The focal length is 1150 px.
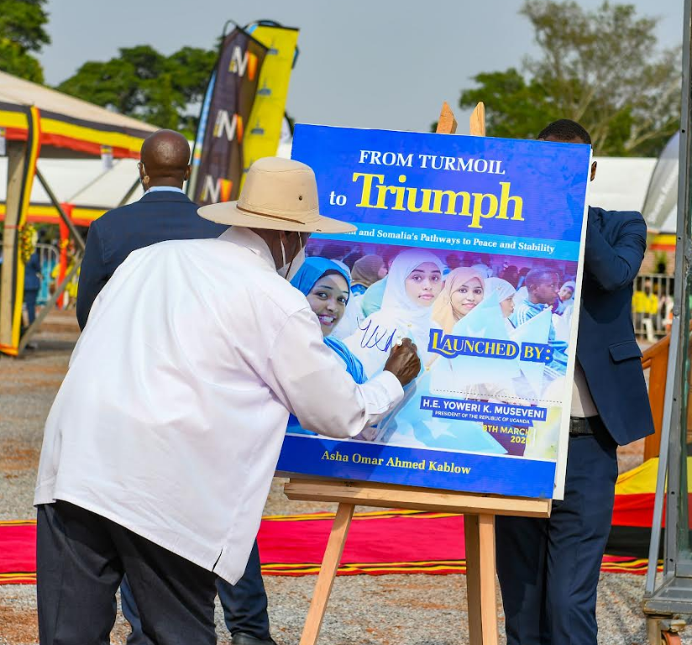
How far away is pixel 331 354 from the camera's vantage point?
109 inches

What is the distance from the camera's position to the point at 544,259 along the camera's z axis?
3.33 m

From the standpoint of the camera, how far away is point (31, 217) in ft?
104

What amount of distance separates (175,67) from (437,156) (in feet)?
240

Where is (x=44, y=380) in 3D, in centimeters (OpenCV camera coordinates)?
(-382, 73, 1460)

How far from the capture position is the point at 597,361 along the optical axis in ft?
11.5

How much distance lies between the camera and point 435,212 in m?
3.38

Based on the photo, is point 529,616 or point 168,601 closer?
point 168,601

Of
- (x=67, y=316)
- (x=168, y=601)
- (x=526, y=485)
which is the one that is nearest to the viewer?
(x=168, y=601)

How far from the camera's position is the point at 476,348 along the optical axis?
3.36 metres

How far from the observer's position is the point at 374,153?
3.44 metres

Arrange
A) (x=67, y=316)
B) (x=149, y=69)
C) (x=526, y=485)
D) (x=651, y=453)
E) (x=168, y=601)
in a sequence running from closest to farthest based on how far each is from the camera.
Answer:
(x=168, y=601)
(x=526, y=485)
(x=651, y=453)
(x=67, y=316)
(x=149, y=69)

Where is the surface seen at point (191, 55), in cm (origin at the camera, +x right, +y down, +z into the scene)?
(-1010, -1743, 7519)

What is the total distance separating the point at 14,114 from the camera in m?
15.2

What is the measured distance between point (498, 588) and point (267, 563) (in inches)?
46.6

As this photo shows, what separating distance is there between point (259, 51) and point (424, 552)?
32.0ft

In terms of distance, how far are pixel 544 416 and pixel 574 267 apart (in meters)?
0.44

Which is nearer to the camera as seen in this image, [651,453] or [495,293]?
[495,293]

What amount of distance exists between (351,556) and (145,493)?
3.68 m

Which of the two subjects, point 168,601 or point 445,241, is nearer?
point 168,601

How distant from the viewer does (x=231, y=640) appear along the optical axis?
14.6 ft

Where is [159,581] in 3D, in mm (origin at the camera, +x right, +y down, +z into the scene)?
(-434, 602, 2680)

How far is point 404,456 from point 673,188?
2343 cm
